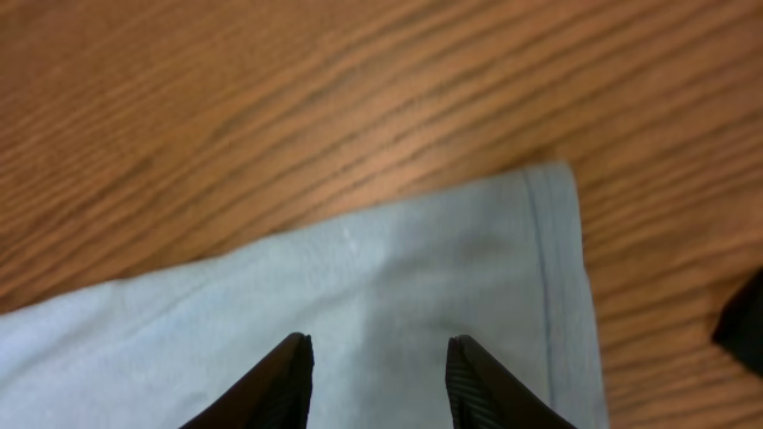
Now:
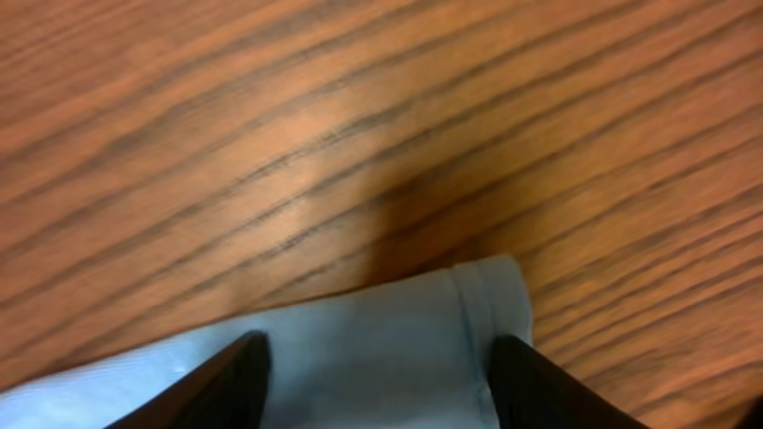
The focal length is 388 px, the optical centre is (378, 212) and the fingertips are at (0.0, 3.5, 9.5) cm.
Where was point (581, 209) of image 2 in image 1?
[617, 128]
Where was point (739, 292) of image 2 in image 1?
[743, 189]
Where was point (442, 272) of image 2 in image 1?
[518, 173]
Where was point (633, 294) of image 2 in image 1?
[657, 190]
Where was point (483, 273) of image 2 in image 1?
[546, 175]
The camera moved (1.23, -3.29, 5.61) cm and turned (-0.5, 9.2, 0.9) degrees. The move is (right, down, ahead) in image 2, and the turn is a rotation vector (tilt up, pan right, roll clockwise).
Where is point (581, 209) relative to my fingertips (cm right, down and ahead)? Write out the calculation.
In image 1: (617, 128)
Lens distortion: small
Without the rotation = (617, 128) rotated by (0.5, -9.2, -0.9) degrees = (537, 128)
Shift in y = 128 - 209 = -81 px
Pixels from centre = 128 - 212 = -84 px
Depth = (focal length * move down - pixels from centre * move ahead) / shift = (388 * (-3.29) - (-84) * 5.61) / (-81) = (-1276.52 - (-471.24)) / (-81) = -805.28 / (-81) = 9.9 cm
Right of the camera = (x - centre x) * depth / focal length = (581 - 378) * 9.9 / 388 = 5.2 cm
Down from the camera = (y - centre y) * depth / focal length = (209 - 212) * 9.9 / 388 = -0.1 cm
Offset = (right, down, depth) - fingertips = (5.2, -0.1, 9.9) - (0.0, 3.5, 9.5) = (5.2, -3.6, 0.4) cm
Between the fingers? no
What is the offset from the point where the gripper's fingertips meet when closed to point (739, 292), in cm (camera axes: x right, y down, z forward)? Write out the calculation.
In image 1: (743, 189)
Lens distortion: small
Without the rotation = (743, 189) rotated by (0.5, -9.2, -0.9) degrees = (640, 184)
Shift in y = 184 - 292 = -108 px
Pixels from centre = 184 - 212 = -28 px
Depth = (focal length * move down - pixels from centre * move ahead) / shift = (388 * (-3.29) - (-28) * 5.61) / (-108) = (-1276.52 - (-157.08)) / (-108) = -1119.44 / (-108) = 10.4 cm
Right of the camera = (x - centre x) * depth / focal length = (739 - 378) * 10.4 / 388 = 9.7 cm
Down from the camera = (y - centre y) * depth / focal length = (292 - 212) * 10.4 / 388 = 2.1 cm
Offset = (right, down, depth) - fingertips = (9.7, 2.1, 10.4) - (0.0, 3.5, 9.5) = (9.7, -1.4, 0.9) cm
Between the fingers? no
